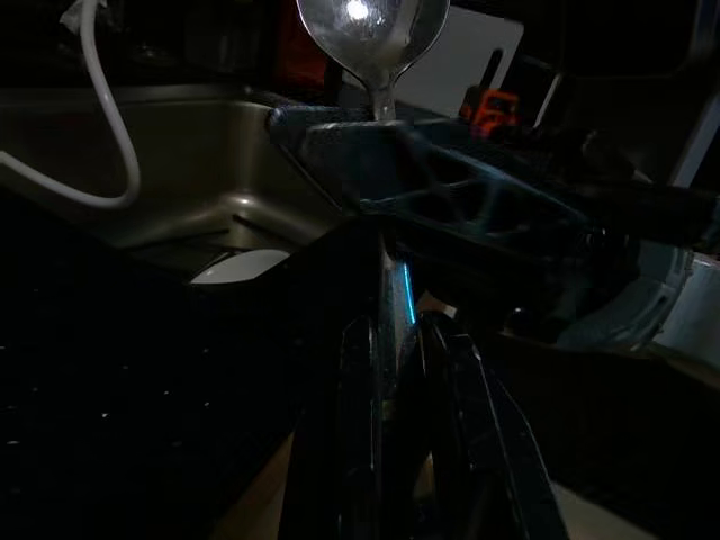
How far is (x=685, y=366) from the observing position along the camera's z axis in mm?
178

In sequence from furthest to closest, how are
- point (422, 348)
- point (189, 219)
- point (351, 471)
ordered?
point (189, 219) → point (422, 348) → point (351, 471)

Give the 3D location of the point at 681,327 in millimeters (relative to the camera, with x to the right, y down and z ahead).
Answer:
(121, 24, 171)

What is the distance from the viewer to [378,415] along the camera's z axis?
73 millimetres

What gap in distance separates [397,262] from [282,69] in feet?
2.569

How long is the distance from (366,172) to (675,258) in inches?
4.63

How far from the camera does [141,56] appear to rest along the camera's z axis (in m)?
0.626

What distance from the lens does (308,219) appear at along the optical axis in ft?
2.560

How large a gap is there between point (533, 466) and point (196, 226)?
713mm

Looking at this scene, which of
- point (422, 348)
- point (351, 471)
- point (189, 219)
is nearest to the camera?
point (351, 471)

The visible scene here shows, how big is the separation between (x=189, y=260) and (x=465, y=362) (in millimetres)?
628

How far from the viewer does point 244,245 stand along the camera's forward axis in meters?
0.739

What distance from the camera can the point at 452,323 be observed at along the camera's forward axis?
95 millimetres

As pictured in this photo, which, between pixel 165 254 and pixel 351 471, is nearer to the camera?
pixel 351 471

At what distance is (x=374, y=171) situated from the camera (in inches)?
4.02

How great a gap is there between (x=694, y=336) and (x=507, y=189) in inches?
4.63

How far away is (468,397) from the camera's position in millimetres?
75

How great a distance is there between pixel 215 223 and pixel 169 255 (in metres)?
0.115

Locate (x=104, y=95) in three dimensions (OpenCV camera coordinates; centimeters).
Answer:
(-22.0, -14.6, 39.0)

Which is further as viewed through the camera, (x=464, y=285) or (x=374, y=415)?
(x=464, y=285)

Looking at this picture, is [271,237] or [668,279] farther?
[271,237]

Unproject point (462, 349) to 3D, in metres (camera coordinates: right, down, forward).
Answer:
(0.019, 0.016, 0.086)

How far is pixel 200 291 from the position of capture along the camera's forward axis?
23.4cm
